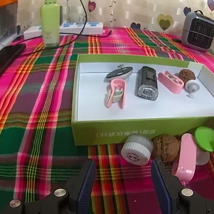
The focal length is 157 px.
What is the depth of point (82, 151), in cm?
15.2
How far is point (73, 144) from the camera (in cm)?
15.5
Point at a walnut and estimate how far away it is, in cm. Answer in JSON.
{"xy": [165, 149], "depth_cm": 14.1}
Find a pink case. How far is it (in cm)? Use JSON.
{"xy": [185, 159], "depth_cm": 13.4}
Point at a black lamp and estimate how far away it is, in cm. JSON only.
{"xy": [147, 86], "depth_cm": 20.5}
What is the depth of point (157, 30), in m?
0.569
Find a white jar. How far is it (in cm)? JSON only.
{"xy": [137, 150], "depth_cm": 13.2}
